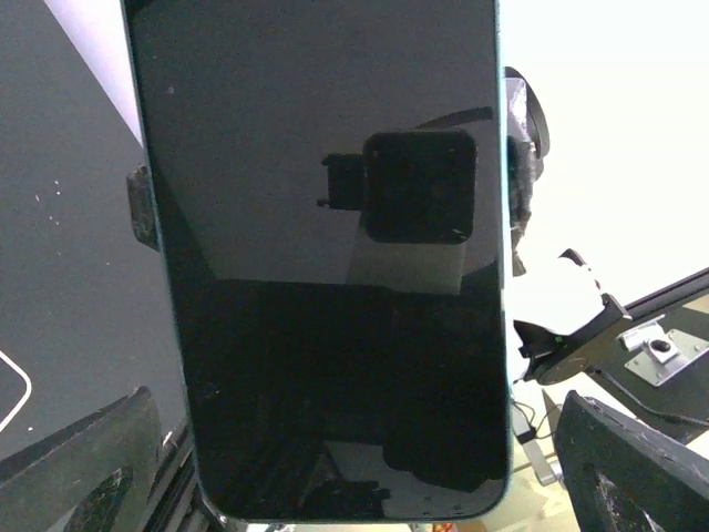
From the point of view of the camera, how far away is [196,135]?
84mm

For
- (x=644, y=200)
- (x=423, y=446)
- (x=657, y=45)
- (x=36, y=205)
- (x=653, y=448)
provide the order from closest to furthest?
(x=653, y=448), (x=423, y=446), (x=36, y=205), (x=657, y=45), (x=644, y=200)

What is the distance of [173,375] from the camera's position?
0.462 meters

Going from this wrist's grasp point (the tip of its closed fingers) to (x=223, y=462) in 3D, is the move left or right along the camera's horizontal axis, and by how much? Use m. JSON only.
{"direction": "left", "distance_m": 0.030}

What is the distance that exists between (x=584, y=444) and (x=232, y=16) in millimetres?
105

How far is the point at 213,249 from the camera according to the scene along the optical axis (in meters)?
0.087

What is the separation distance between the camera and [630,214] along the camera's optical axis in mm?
688

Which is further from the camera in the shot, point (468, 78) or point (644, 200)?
point (644, 200)

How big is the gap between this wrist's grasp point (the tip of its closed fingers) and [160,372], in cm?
41.0

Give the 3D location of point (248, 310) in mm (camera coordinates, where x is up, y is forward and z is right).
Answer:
(-8, 88, -22)

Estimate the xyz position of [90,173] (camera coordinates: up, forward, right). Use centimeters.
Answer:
(10.9, 49.5, -30.5)

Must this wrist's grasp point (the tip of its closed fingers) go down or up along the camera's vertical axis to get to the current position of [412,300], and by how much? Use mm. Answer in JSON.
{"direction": "up", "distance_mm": 27}

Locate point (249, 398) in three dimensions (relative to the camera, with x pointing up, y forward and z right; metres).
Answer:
(-0.027, 0.092, -0.022)

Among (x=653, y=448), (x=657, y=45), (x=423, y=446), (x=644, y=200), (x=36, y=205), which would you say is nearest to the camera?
(x=653, y=448)

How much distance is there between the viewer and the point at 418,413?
0.290ft

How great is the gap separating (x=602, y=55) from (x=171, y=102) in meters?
0.699

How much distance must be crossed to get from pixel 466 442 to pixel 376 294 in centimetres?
3.7

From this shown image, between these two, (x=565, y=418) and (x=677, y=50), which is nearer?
(x=565, y=418)

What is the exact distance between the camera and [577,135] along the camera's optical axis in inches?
25.42

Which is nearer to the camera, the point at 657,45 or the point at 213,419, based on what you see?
the point at 213,419

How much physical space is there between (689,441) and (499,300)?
71.1cm

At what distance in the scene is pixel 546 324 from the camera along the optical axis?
1.323ft

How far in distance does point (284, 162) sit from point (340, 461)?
60 millimetres

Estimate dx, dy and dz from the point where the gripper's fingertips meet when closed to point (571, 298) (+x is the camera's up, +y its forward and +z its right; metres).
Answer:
(0.007, 0.285, 0.188)

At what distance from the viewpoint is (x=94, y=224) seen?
46.1cm

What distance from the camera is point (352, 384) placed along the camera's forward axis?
0.087 metres

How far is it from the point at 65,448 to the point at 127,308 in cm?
42.3
